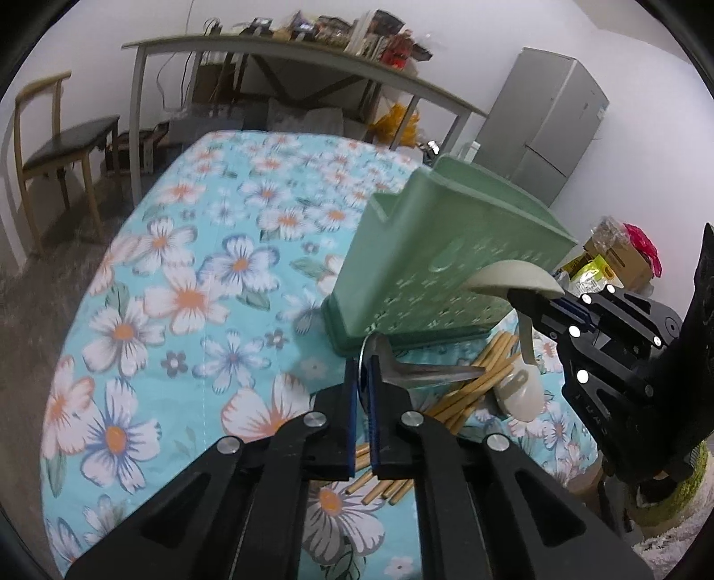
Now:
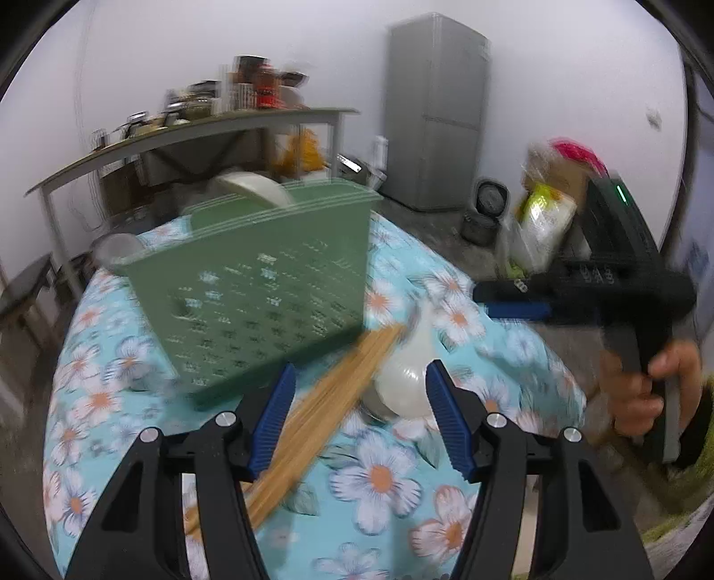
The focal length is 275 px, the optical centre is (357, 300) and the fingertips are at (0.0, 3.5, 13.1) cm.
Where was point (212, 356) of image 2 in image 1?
[405, 310]
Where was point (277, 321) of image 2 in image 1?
[469, 302]
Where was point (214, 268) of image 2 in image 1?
[490, 242]
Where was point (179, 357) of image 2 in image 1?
[384, 300]
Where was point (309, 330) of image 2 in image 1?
[473, 317]
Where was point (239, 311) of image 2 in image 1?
[462, 284]
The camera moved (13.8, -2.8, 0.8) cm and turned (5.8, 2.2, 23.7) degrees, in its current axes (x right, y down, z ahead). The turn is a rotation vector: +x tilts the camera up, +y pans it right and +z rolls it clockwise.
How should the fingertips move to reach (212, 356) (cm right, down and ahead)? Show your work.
In image 1: (405, 310)
Lens distortion: too large to triangulate
Depth by eye ≈ 17.8 cm
Right of the camera ≈ -10.6 cm
Down from the camera ≈ 4.1 cm
From the fingertips = (right, down, depth) - fingertips = (-10.6, 4.1, 17.8) - (0.0, 3.5, 13.1) = (-10.6, 0.6, 4.7) cm
Between the fingers? no
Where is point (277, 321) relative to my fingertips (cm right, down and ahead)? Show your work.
In image 1: (469, 302)
Lens distortion: small
Corrected for the turn = (469, 302) rotated by (-5.8, -2.2, -23.7) degrees = (454, 286)
Parallax in x = 454 - 277 = 177 px
Pixels from centre = 454 - 357 = 97 px
Depth = (focal length · move right - pixels from centre · move ahead) / parallax = (275 · 13.8 - 97 · 0.8) / 177 = (3795 - 77.6) / 177 = 3717.4 / 177 = 21.0 cm
Right of the camera = (x - centre x) · depth / focal length = (277 - 357) · 21.0 / 275 = -6.1 cm
Down from the camera = (y - centre y) · depth / focal length = (321 - 300) · 21.0 / 275 = 1.6 cm
From the fingertips = (right, down, depth) - fingertips = (-6.1, 1.6, 21.0) - (0.0, 3.5, 13.1) = (-6.1, -1.9, 7.9) cm
Between the fingers? no
